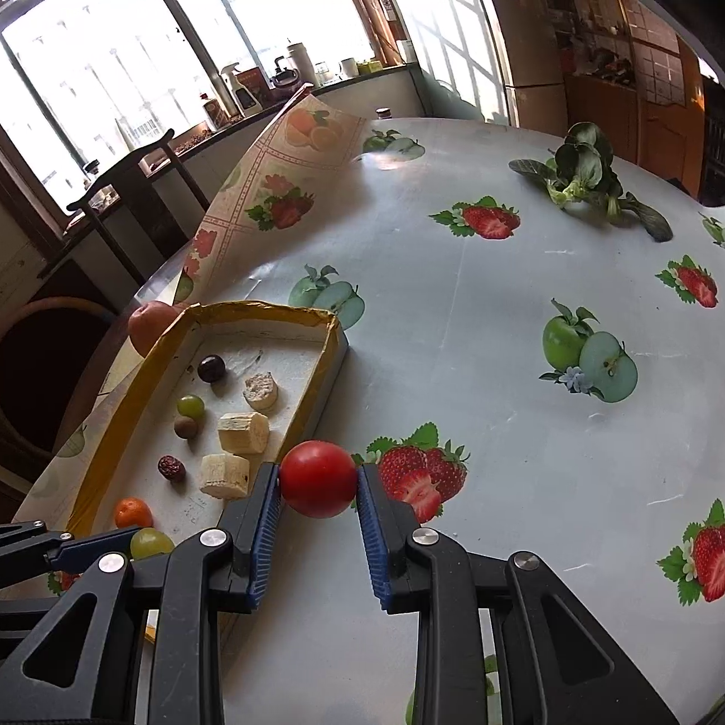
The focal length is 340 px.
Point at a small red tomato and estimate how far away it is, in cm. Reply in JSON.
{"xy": [317, 474], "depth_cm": 11.2}
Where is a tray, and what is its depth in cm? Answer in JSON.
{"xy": [301, 346], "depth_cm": 32.2}
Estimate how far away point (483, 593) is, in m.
0.064
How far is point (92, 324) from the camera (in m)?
1.156
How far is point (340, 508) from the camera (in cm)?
11.6
